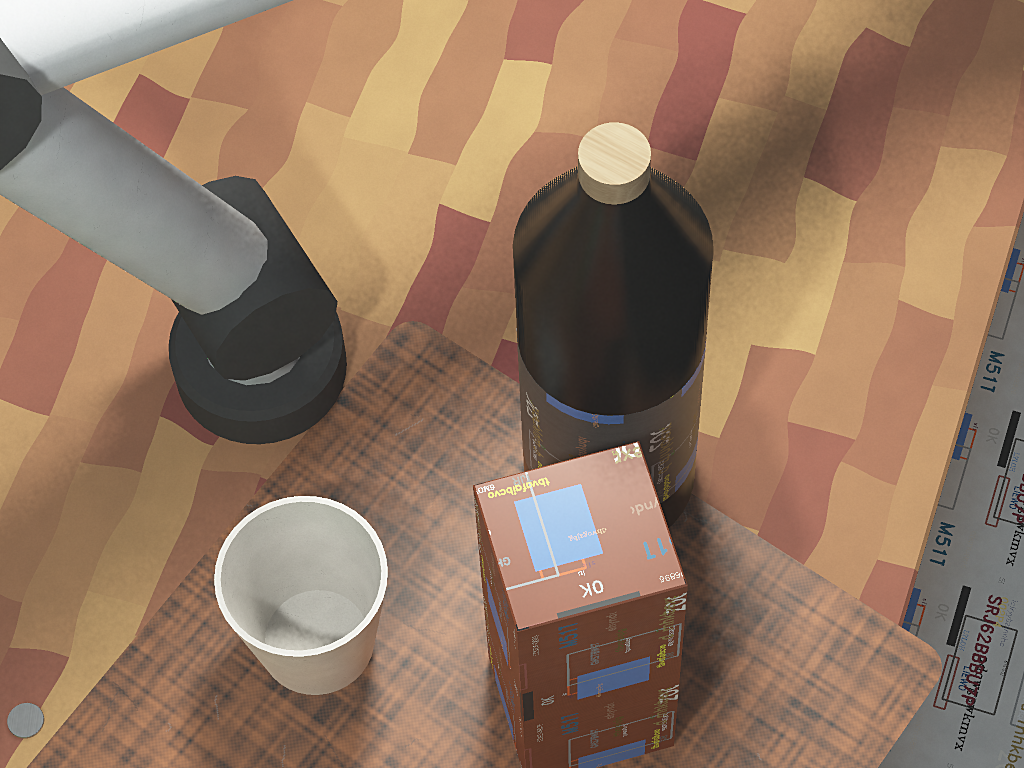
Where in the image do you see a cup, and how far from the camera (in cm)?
(304, 591), 135.4 cm

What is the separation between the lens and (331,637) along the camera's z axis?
1.343 m

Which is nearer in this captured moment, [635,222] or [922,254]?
[635,222]

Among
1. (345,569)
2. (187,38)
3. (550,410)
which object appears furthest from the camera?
(345,569)

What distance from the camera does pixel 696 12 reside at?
4.957 ft

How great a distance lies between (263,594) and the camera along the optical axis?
4.366ft

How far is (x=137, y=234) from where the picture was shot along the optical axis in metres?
1.191

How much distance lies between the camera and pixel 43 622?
1.355 metres

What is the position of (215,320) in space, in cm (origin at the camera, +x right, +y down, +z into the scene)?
(-14.2, -3.0, 129.1)

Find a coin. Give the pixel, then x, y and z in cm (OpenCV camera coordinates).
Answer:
(25, 720), at (-24.1, 16.6, 132.9)

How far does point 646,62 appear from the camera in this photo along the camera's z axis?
4.911 feet

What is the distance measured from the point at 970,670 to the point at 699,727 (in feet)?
2.316

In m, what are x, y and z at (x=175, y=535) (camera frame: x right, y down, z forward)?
(-0.172, 0.077, 1.375)

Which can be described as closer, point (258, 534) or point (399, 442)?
point (258, 534)

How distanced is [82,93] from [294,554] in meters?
0.328

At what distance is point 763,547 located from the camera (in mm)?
1363

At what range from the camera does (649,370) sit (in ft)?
3.912

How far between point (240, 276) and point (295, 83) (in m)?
0.250

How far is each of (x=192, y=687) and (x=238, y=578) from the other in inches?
2.93
